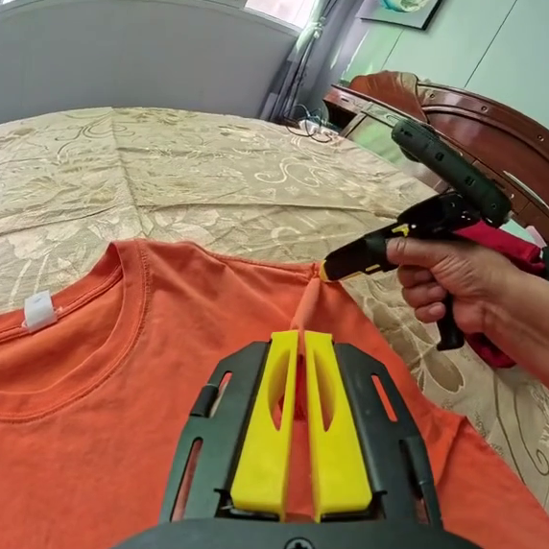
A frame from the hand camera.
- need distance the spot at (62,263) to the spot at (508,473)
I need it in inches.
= 24.6
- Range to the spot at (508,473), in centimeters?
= 20.3
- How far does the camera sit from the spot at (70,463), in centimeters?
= 12.9
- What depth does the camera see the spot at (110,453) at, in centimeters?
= 14.6
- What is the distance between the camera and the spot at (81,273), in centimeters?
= 26.8
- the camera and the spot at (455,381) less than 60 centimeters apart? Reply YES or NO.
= YES.
